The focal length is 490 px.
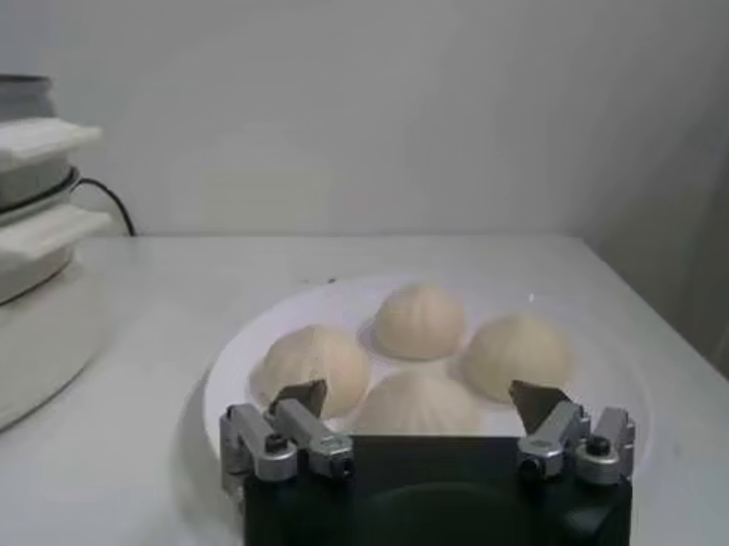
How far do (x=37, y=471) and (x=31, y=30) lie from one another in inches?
20.40

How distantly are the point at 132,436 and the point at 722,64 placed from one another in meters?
0.735

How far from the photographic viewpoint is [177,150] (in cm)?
63.5

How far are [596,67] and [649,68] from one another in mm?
67

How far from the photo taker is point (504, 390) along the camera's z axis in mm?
350

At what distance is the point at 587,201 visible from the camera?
2.079 feet

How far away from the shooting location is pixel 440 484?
0.455 feet

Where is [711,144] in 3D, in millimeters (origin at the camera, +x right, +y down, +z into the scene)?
(452, -167, 598)

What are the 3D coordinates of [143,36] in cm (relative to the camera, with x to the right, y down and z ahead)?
(-25.8, -27.7, 58.5)

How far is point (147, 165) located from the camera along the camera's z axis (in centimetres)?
64.4

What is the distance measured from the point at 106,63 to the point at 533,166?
0.540m

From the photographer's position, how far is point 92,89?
0.611 meters

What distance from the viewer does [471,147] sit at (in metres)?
0.614

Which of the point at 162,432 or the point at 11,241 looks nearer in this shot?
the point at 11,241

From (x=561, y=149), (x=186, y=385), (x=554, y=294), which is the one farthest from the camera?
(x=561, y=149)

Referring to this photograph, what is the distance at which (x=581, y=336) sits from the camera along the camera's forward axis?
0.412m

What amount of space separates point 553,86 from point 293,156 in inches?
13.19

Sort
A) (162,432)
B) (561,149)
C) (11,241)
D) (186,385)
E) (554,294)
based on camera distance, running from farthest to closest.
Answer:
(561,149) > (554,294) > (186,385) > (162,432) > (11,241)

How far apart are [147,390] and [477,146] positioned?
461 mm

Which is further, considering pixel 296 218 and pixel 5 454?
pixel 296 218

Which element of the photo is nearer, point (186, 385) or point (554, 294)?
point (186, 385)

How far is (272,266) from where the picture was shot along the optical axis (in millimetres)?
609

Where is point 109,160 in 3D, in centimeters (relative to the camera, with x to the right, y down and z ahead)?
(-32.6, -14.4, 64.4)
